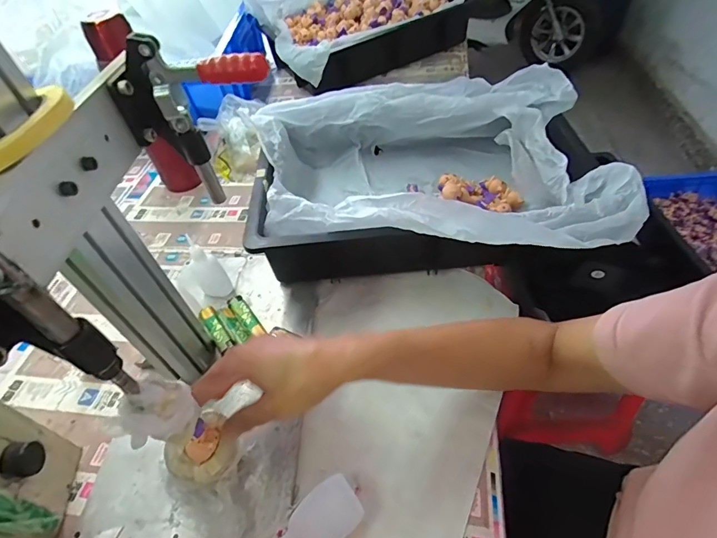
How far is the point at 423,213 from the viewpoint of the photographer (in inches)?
17.66

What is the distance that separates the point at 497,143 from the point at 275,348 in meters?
0.50

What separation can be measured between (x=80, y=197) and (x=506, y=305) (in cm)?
46.5

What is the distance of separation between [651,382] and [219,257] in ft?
1.77

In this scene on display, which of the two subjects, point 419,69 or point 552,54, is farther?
point 552,54

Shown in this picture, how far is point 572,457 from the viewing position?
50.0 cm

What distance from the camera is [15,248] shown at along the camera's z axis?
23.7 centimetres

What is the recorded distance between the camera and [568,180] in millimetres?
495

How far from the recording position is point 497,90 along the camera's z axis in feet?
2.07

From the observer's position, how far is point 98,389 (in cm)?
48.8

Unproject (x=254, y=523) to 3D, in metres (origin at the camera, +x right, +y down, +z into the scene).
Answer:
(-0.093, 0.229, 0.369)

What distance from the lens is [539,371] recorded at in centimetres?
36.3

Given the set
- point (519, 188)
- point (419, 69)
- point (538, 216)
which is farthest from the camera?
point (419, 69)

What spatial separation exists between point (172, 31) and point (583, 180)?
934mm

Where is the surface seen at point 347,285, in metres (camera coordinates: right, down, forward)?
(-0.014, 0.022, 0.533)

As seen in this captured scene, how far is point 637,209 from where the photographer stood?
1.480ft

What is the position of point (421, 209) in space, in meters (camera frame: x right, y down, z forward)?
(0.068, -0.065, 0.450)

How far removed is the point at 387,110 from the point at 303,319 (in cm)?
33.6

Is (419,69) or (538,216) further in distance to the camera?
(419,69)

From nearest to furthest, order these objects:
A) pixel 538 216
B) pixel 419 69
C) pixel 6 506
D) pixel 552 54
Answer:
pixel 6 506 < pixel 538 216 < pixel 419 69 < pixel 552 54

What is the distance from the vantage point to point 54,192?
27.1cm

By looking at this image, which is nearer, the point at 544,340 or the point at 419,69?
the point at 544,340

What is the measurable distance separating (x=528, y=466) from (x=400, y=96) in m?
0.55
